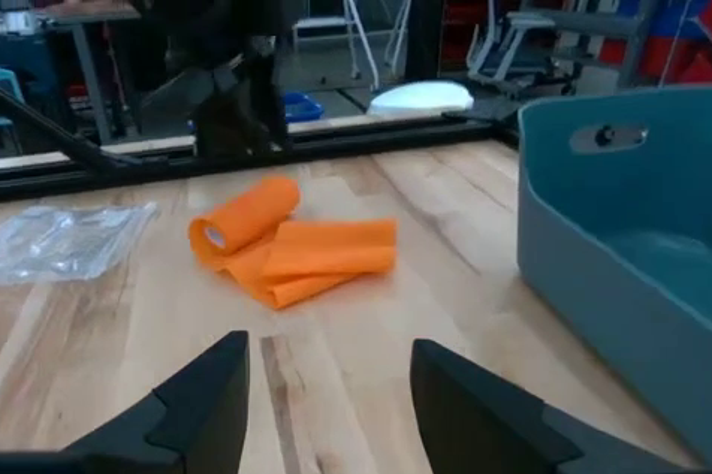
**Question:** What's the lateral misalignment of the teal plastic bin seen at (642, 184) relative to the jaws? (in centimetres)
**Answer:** 26.5 right

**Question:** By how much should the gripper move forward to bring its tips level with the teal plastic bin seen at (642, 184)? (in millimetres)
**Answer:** 279

